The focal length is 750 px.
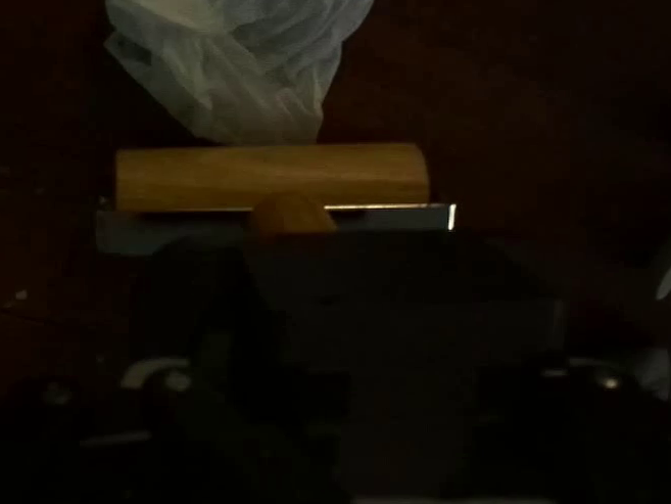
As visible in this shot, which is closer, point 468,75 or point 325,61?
point 325,61

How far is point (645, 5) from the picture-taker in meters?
0.313

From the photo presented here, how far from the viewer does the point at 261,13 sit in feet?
0.868

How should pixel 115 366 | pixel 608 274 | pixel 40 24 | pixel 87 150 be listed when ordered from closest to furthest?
pixel 40 24, pixel 87 150, pixel 115 366, pixel 608 274

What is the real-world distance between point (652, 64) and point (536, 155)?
55 millimetres

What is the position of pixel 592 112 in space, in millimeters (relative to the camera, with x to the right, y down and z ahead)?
(105, -58, 332)

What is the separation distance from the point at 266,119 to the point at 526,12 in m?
0.108

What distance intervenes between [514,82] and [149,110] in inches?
5.75

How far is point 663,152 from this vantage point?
1.152ft

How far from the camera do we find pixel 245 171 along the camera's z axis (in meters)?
0.233

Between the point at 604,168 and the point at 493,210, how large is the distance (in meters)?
0.050

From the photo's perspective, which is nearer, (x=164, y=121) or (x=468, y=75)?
(x=164, y=121)

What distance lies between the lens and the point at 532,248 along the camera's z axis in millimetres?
361

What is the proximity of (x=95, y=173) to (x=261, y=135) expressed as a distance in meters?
0.068

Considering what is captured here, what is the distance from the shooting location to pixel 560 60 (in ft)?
1.037

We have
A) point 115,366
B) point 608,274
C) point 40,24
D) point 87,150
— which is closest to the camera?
point 40,24

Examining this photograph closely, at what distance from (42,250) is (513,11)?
0.208m

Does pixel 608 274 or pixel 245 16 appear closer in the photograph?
pixel 245 16

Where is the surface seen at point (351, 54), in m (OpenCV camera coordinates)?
(0.005, -0.075, 0.291)

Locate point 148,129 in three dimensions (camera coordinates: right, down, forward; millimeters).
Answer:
(-72, -48, 283)

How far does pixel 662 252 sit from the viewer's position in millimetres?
366

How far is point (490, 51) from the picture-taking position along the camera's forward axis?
306mm

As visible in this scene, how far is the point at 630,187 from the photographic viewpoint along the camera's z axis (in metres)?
0.357
